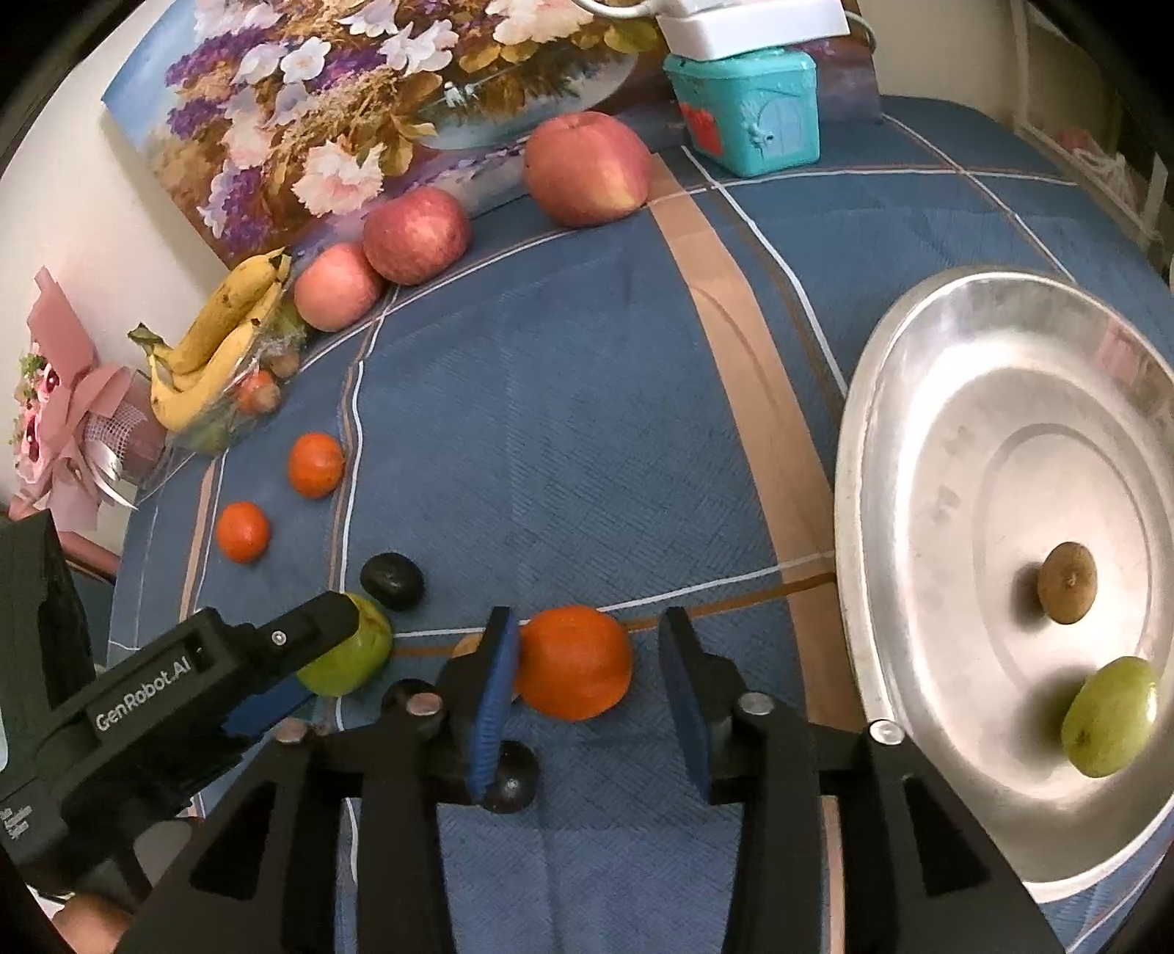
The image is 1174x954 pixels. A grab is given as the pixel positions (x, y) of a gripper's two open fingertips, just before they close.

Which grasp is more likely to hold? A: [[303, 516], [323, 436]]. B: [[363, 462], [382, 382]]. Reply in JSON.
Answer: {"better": "A", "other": "misses"}

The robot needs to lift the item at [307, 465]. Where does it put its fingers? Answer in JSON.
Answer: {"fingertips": [[300, 516], [347, 425]]}

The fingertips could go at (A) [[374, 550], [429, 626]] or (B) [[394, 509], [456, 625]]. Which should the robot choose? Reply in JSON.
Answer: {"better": "A", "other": "slips"}

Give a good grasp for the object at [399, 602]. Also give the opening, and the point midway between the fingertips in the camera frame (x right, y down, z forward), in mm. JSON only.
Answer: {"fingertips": [[380, 551], [422, 625]], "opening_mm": 44, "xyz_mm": [-78, 34, 175]}

